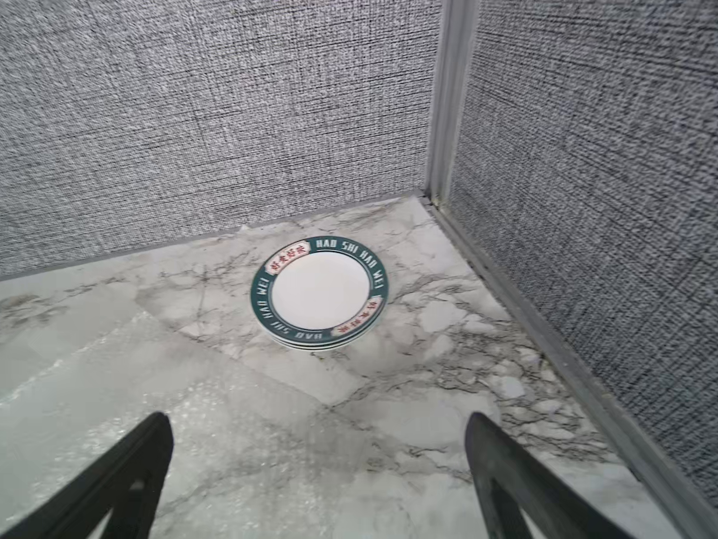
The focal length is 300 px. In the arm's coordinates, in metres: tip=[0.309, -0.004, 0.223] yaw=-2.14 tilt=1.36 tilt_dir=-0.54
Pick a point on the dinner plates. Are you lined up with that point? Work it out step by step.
Dinner plates: at (321, 290)
Spot straight below the gripper: below the picture
Error right in the picture ≈ -0.030 m
Error up in the picture ≈ 0.264 m
Picture right, in the arm's axes = (cos(yaw), sin(yaw)) = (cos(-2.14), sin(-2.14)) = (-0.539, -0.842)
Picture up, in the arm's axes = (-sin(yaw), cos(yaw)) = (0.842, -0.539)
Move = error right × picture right + error up × picture up = -0.030 × (-0.539, -0.842) + 0.264 × (0.842, -0.539) = (0.238, -0.117) m
Target = tip + move = (0.309, -0.004) + (0.238, -0.117) = (0.547, -0.121) m
Distance to move = √(0.238² + (-0.117)²) = 0.265 m
Lined up (within 0.02 m)? 0.265 ≥ 0.02, so no
